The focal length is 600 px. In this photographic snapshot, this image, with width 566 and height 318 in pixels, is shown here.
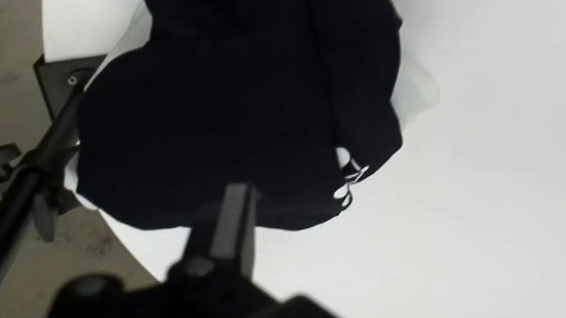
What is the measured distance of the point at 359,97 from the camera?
0.366m

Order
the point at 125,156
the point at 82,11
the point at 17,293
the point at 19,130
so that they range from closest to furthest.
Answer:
1. the point at 125,156
2. the point at 82,11
3. the point at 19,130
4. the point at 17,293

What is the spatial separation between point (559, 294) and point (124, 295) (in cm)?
81.1

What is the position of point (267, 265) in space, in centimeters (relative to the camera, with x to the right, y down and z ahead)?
(-1.9, 13.2, 75.5)

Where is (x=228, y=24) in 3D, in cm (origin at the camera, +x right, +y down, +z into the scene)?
(-3.6, -8.9, 40.0)

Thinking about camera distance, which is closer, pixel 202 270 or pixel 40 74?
pixel 202 270

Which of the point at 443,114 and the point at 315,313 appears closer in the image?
the point at 315,313

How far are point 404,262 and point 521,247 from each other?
0.151 m

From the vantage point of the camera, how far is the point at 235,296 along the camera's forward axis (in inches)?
4.31

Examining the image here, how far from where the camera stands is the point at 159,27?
0.399 m

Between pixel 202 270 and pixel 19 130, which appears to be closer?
pixel 202 270

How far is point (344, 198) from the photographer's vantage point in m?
0.414

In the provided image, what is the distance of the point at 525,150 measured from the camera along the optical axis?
70.1cm

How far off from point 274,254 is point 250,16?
0.413 meters

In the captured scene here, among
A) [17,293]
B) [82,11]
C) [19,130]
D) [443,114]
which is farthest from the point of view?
[17,293]

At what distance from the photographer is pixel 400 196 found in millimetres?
728

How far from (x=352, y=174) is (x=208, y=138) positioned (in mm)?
97

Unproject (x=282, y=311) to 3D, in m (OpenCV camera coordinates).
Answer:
(0.000, 0.025, 0.098)

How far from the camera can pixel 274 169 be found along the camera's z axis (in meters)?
0.379

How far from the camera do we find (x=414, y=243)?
2.489 ft

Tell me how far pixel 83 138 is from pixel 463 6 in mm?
419

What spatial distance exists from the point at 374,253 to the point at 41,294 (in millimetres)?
1155

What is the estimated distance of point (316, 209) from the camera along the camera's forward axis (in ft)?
1.357
